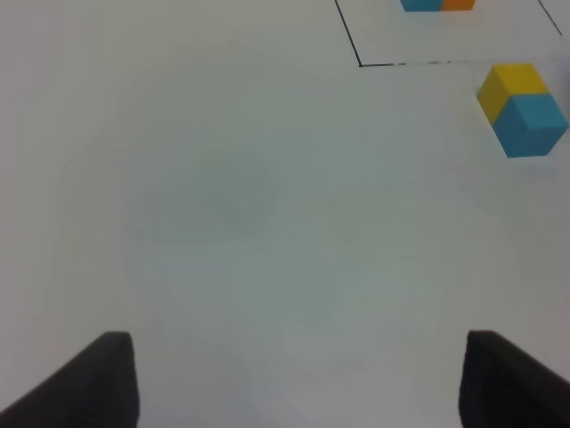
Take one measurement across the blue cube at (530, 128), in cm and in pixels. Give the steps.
Physical size ≈ 5.2 cm
Edge pixels: (528, 95), (532, 155)
Size in the image = sqrt((532 - 528)^2 + (155 - 95)^2) = 60 px
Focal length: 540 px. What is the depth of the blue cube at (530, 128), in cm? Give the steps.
Distance from the camera = focal length * physical size / size in the image = 540 * 5.2 / 60 = 46.8 cm
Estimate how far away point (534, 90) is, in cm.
47.9
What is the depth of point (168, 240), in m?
0.386
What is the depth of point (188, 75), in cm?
48.8
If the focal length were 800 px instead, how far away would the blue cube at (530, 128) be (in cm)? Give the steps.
Distance from the camera = focal length * physical size / size in the image = 800 * 5.2 / 60 = 69.3 cm
